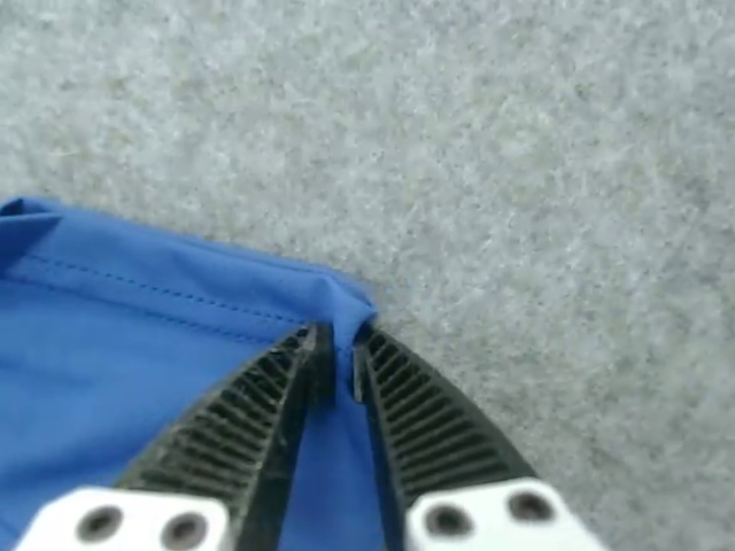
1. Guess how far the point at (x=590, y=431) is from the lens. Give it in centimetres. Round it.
12 cm.
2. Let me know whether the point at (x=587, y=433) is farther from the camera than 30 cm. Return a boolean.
False
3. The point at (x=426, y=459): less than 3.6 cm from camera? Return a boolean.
False
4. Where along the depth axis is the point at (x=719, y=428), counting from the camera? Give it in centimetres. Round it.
12 cm.
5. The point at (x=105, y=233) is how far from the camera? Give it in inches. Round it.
5 in.
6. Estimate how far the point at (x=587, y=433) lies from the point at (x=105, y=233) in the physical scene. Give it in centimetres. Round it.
12 cm.
